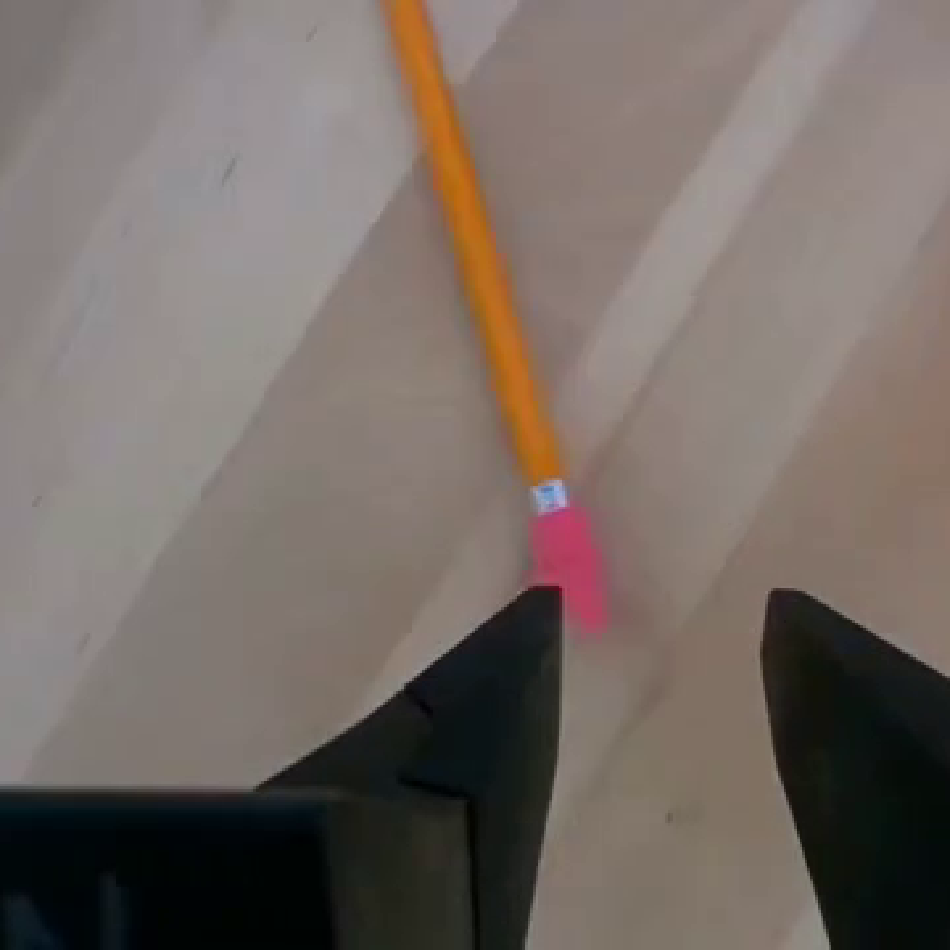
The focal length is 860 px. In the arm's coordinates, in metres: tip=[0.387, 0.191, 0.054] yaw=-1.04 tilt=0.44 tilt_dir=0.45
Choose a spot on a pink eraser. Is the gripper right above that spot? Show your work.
Pink eraser: pixel (568, 566)
Spot straight below the gripper: (630, 607)
Error right in the image ≈ -0.012 m
Error up in the image ≈ 0.008 m
Image right, in the arm's axes = (cos(yaw), sin(yaw)) = (cos(-1.04), sin(-1.04)) = (0.506, -0.862)
Image up, in the arm's axes = (-sin(yaw), cos(yaw)) = (0.862, 0.506)
Move = error right * image right + error up * image up = -0.012 * (0.506, -0.862) + 0.008 * (0.862, 0.506) = (0.001, 0.014) m
Goal = tip + move = (0.387, 0.191) + (0.001, 0.014) = (0.388, 0.205) m
Length of the move = sqrt(0.001^2 + 0.014^2) = 0.014 m
Lined up (within 0.02 m)? 0.014 < 0.02, so yes
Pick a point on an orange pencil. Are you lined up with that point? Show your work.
Orange pencil: pixel (481, 278)
Spot straight below the gripper: (630, 607)
Error right in the image ≈ -0.028 m
Error up in the image ≈ 0.063 m
Image right, in the arm's axes = (cos(yaw), sin(yaw)) = (cos(-1.04), sin(-1.04)) = (0.506, -0.862)
Image up, in the arm's axes = (-sin(yaw), cos(yaw)) = (0.862, 0.506)
Move = error right * image right + error up * image up = -0.028 * (0.506, -0.862) + 0.063 * (0.862, 0.506) = (0.040, 0.056) m
Goal = tip + move = (0.387, 0.191) + (0.040, 0.056) = (0.427, 0.247) m
Length of the move = sqrt(0.040^2 + 0.056^2) = 0.069 m
Lined up (within 0.02 m)? 0.069 >= 0.02, so no
